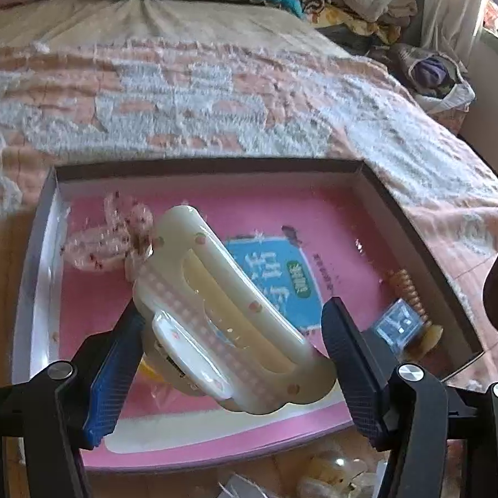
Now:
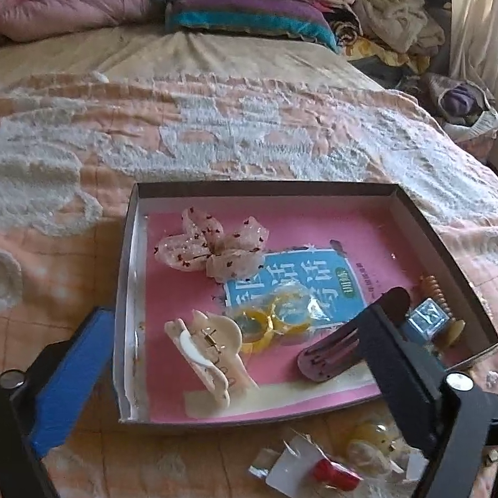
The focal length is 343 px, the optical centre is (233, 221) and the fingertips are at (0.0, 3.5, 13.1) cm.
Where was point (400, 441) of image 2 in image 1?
[362, 478]
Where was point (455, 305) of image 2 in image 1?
[431, 305]
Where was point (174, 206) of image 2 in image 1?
[98, 189]
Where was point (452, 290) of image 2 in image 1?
[427, 286]
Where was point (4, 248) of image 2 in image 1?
out of view
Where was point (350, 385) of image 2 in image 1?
[303, 410]
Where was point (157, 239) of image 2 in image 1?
[74, 232]
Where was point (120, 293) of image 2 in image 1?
[24, 300]
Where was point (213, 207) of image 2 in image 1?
[142, 190]
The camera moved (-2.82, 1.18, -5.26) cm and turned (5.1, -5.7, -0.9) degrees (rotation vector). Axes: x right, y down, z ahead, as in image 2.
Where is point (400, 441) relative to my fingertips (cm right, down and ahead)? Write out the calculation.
In image 1: (362, 478)
Lens distortion: too large to triangulate
Depth by eye ≈ 17.7 cm
Right of the camera ≈ 11.4 cm
Down from the camera ≈ 15.0 cm
Offset = (right, down, depth) - fingertips = (11.4, 15.0, 17.7) - (0.0, 3.5, 13.1) = (11.4, 11.5, 4.6) cm
Between the fingers? no
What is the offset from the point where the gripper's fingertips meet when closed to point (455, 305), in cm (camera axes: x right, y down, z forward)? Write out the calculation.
In image 1: (431, 305)
Lens distortion: too large to triangulate
Depth by eye ≈ 27.3 cm
Right of the camera ≈ 21.5 cm
Down from the camera ≈ 8.1 cm
Offset = (right, down, depth) - fingertips = (21.5, 8.1, 27.3) - (0.0, 3.5, 13.1) = (21.5, 4.6, 14.2) cm
Between the fingers? no
